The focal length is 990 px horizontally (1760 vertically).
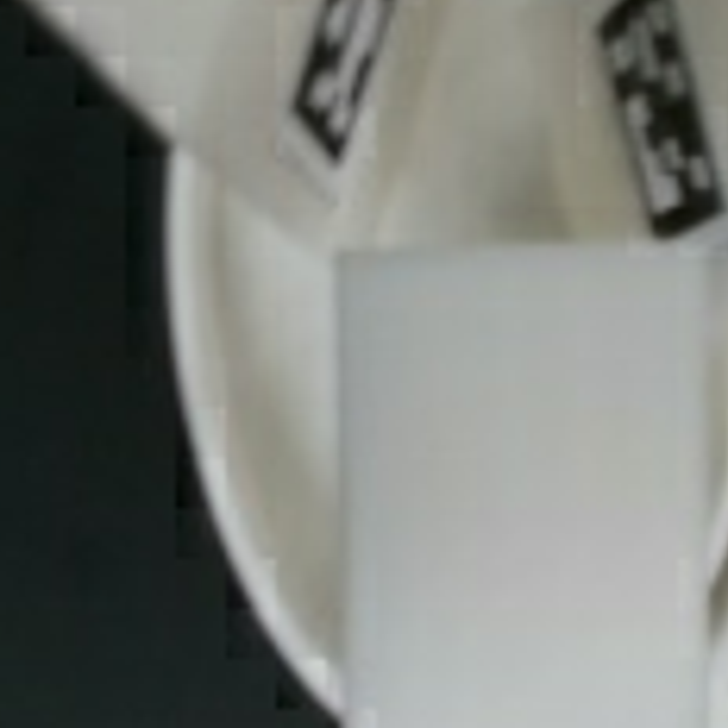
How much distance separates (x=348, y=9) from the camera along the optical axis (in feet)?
0.42

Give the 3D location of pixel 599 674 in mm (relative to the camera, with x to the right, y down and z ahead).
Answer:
(22, 16, 90)

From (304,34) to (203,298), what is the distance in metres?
0.06

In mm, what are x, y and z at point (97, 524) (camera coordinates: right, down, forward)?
(-50, 17, 196)

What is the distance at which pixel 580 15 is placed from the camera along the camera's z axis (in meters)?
0.14

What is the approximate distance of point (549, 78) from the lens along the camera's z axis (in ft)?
0.52

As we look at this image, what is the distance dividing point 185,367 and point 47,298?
1.70 inches

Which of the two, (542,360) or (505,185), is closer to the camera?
(542,360)

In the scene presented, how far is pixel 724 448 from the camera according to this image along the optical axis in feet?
0.54

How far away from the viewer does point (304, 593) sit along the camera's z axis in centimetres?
17.7

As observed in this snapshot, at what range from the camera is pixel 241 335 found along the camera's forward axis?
0.607 feet

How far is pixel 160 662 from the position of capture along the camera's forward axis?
19.5 cm

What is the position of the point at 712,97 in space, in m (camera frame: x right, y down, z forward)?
(0.042, -0.018, 0.117)

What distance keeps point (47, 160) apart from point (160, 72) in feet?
0.33

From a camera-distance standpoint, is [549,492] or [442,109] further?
[442,109]

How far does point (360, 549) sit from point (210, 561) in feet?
0.35

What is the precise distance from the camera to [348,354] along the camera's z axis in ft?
0.30

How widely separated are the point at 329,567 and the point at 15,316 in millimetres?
65

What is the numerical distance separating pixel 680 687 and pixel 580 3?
0.231 feet

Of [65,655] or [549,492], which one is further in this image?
[65,655]

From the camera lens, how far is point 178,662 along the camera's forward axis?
19.5 cm
